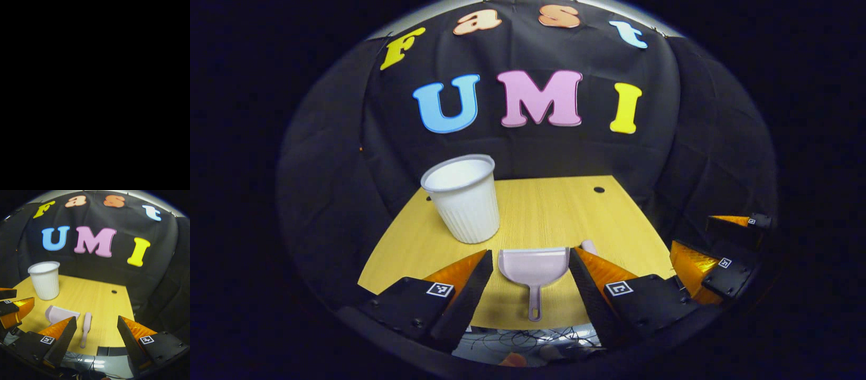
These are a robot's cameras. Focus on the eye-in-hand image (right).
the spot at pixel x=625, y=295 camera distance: 56 mm
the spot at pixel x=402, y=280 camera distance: 66 mm
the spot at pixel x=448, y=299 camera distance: 63 mm
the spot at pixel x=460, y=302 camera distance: 68 mm
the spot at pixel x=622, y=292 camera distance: 60 mm
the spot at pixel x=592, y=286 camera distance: 77 mm
